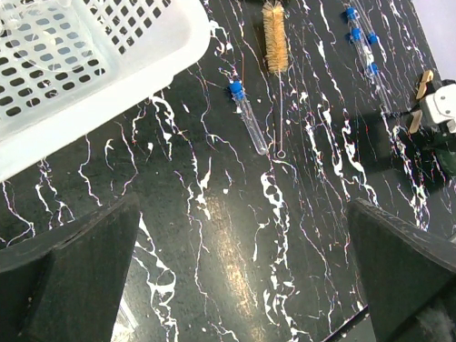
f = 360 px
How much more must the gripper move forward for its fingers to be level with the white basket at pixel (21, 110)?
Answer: Approx. 0.121 m.
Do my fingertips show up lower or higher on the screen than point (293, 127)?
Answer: Lower.
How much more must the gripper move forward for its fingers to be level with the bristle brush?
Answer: Approx. 0.357 m.
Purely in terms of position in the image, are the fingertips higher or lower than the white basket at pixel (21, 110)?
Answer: Lower.
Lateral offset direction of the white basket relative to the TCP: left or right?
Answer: Left.
